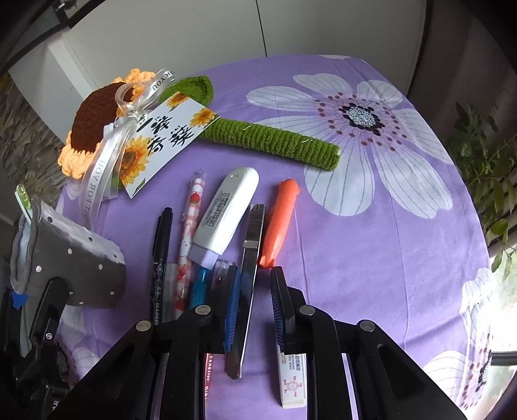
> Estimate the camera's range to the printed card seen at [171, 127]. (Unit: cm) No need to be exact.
roughly 17 cm
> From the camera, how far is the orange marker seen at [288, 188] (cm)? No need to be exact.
roughly 14 cm
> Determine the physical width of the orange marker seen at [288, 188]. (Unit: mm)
roughly 13 mm
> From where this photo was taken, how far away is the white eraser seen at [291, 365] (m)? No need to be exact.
roughly 0.09 m
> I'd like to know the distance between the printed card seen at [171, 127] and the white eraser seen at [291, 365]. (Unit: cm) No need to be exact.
roughly 22 cm
